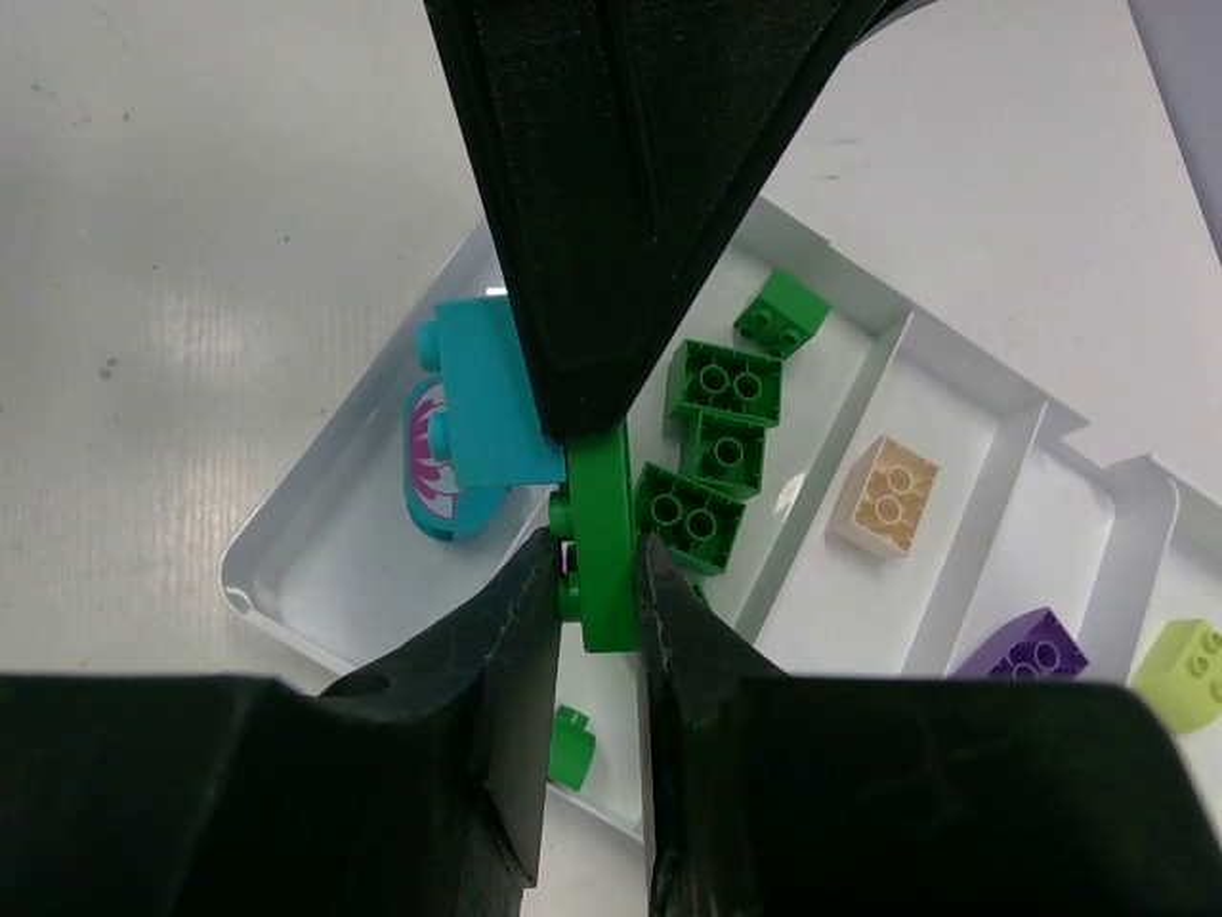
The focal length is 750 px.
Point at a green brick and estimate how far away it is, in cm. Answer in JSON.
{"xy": [718, 381], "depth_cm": 33.7}
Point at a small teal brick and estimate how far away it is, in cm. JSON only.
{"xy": [493, 444], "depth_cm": 12.5}
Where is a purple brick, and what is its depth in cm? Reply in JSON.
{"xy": [1033, 648], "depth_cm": 33.6}
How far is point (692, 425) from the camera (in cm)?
33.0
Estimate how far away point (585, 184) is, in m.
0.103
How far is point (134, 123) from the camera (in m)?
0.328
